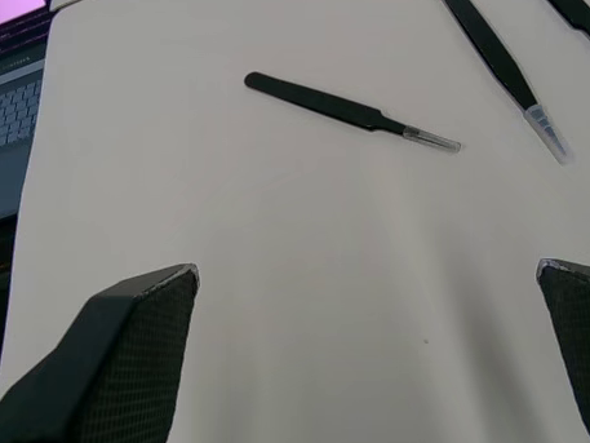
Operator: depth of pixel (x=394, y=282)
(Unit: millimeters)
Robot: 170 mm
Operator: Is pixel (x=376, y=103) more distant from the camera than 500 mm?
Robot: nope
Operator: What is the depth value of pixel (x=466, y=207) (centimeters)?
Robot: 17.4 cm
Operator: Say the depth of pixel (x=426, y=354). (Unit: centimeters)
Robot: 15.5 cm
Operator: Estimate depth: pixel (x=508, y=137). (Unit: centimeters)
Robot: 18.1 cm
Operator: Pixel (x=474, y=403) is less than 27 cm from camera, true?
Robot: yep
